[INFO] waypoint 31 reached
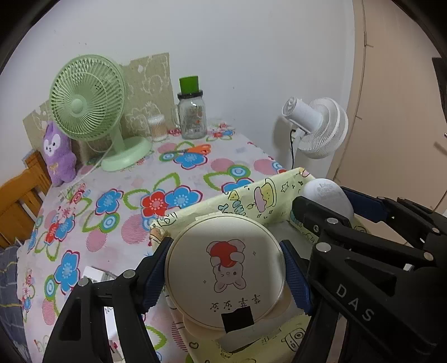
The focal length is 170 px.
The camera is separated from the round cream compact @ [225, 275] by 0.091 meters.
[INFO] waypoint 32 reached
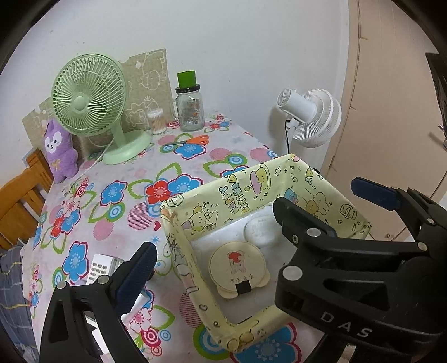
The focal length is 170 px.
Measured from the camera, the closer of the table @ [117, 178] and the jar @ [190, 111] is the table.
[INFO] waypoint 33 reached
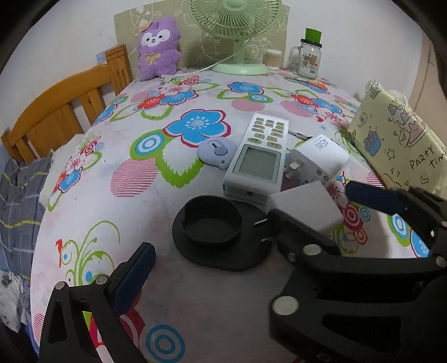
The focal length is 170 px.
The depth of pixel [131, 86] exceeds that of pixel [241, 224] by 0.259 meters.
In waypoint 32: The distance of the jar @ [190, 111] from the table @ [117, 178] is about 0.274 meters.
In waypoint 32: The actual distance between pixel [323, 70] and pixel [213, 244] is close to 1.039 meters.
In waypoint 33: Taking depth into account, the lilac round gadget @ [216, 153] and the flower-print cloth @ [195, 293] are 0.119 meters apart.
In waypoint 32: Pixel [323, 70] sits 0.652 meters from the camera.
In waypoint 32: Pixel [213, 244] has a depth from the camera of 0.235 meters.
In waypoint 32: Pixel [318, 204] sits 0.207 meters from the camera.
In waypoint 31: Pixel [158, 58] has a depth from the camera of 0.381 meters.
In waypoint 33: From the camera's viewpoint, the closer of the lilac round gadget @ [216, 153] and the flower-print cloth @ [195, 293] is the flower-print cloth.
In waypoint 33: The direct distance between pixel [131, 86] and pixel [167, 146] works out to 0.387 meters.
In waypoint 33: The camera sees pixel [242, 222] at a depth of 0.124 meters.
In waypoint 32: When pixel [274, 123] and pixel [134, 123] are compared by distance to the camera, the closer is pixel [134, 123].
